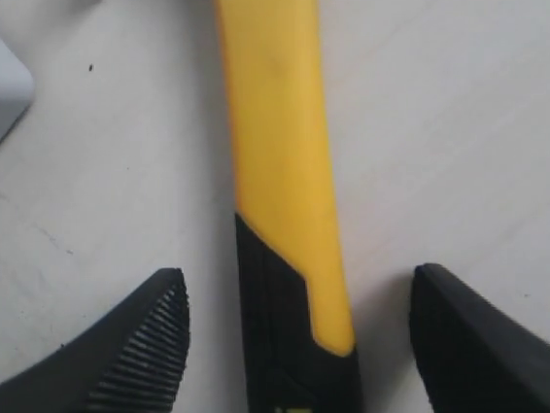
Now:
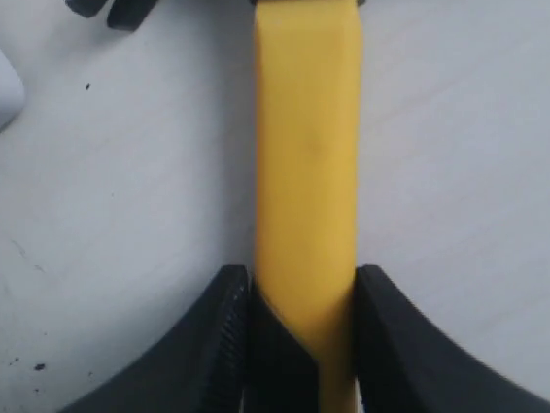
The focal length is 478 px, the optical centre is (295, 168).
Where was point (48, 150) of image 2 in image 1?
[61, 134]
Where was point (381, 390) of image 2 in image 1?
on the gripper
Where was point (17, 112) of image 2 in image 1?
[30, 102]
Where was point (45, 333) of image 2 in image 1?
[82, 313]
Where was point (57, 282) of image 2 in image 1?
[87, 261]
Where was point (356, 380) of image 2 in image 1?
on the gripper
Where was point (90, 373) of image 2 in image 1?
hidden
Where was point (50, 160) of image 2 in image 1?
[64, 144]
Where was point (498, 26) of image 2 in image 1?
out of view
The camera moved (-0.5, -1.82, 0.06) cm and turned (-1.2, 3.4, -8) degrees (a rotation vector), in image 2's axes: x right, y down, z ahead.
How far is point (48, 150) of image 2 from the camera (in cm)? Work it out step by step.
Same point in image 1: (61, 134)
Lens distortion: small
Without the rotation = (61, 134) rotated by (1.2, -3.4, 8) degrees = (32, 87)
Shift in y = 87 - 150 = -63 px
Pixels from centre = 87 - 168 = -81 px
Depth = (focal length × move down - pixels from centre × move ahead) / shift = (478 × (-1.82) - (-81) × 0.06) / (-63) = (-869.96 - (-4.86)) / (-63) = -865.1 / (-63) = 13.7 cm
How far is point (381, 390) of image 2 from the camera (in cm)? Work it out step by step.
Same point in image 1: it moves with the camera, so can't triangulate
Depth ≈ 6.7 cm
